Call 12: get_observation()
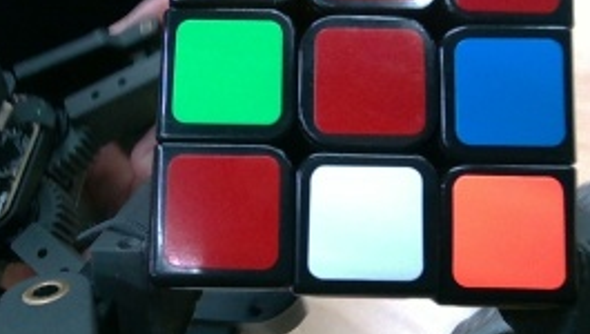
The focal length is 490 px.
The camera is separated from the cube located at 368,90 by 7 centimetres.
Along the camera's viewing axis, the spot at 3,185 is 15 centimetres out.
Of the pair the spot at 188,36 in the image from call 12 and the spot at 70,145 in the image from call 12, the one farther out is the spot at 70,145 in the image from call 12.
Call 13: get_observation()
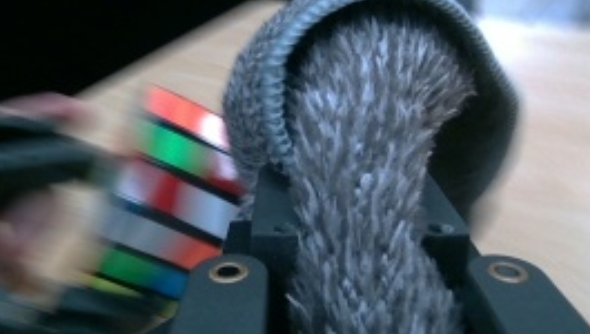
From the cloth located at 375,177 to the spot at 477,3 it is 215 centimetres.
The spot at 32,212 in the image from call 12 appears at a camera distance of 15 centimetres.
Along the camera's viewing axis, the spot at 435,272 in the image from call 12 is 7 centimetres out.
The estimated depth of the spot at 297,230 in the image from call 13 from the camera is 8 centimetres.
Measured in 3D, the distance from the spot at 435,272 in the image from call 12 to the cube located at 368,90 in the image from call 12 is 3 centimetres.
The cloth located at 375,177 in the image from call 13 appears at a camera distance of 8 centimetres.
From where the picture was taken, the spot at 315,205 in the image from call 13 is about 8 centimetres away.
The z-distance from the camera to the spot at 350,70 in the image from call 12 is 7 centimetres.
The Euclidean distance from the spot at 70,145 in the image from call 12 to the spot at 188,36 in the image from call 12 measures 11 centimetres.
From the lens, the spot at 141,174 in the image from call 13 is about 20 centimetres away.
